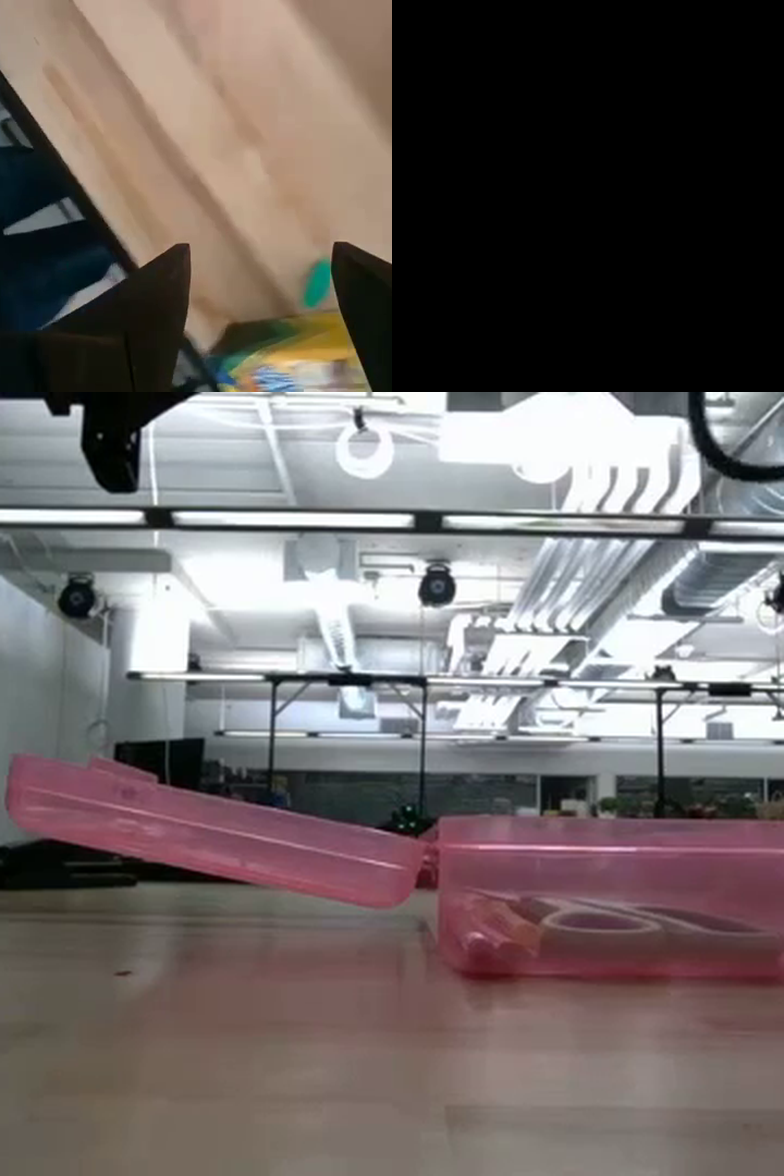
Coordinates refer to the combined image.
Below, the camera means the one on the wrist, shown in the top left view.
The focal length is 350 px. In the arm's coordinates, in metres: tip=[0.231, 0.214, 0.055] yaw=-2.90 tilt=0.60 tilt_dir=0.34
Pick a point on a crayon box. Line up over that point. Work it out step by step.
Crayon box: at (302, 348)
Going straight down, the gripper lands at: (331, 194)
Error right in the picture: about -0.001 m
Error up in the picture: about -0.080 m
Picture right, in the arm's axes = (cos(yaw), sin(yaw)) = (cos(-2.90), sin(-2.90)) = (-0.971, -0.239)
Picture up, in the arm's axes = (-sin(yaw), cos(yaw)) = (0.239, -0.971)
Move = error right * picture right + error up * picture up = -0.001 * (-0.971, -0.239) + (-0.080) * (0.239, -0.971) = (-0.018, 0.078) m
Target = tip + move = (0.231, 0.214) + (-0.018, 0.078) = (0.213, 0.292) m
Length of the move = sqrt((-0.018)^2 + 0.078^2) = 0.080 m
Lined up already (within 0.02 m)? 0.080 >= 0.02, so no
